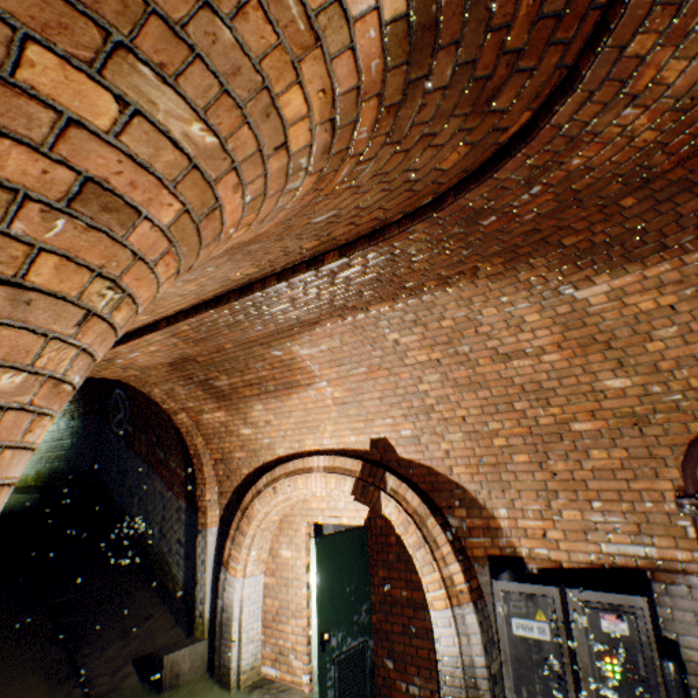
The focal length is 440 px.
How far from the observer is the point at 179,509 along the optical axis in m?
8.24

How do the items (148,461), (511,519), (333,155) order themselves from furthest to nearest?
(148,461) → (511,519) → (333,155)

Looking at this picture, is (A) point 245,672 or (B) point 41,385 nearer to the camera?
(B) point 41,385

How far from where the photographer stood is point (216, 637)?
21.8ft

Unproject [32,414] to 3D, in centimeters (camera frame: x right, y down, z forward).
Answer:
(-80, 16, 114)

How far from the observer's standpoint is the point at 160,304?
12.6ft

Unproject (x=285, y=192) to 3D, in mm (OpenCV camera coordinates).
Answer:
(-238, -596, 1644)

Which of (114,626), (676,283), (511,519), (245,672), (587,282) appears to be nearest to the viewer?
(676,283)

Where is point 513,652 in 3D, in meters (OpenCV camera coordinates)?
(1.45, 2.65, 3.89)

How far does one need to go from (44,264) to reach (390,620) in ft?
18.9

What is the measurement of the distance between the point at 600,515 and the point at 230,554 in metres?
5.09

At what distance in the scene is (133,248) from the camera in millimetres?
1172

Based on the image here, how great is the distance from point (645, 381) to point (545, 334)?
0.86 m

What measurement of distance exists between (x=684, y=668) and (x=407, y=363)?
339 cm

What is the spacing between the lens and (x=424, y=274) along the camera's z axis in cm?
335

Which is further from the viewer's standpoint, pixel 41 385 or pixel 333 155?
pixel 333 155

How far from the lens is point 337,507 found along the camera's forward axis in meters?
6.23

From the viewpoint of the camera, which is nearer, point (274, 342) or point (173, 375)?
point (274, 342)

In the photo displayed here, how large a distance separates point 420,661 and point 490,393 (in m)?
3.25

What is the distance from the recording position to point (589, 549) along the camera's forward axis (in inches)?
160

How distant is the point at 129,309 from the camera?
1320mm

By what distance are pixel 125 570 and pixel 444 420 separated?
7.21m

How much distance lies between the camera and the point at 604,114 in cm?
179
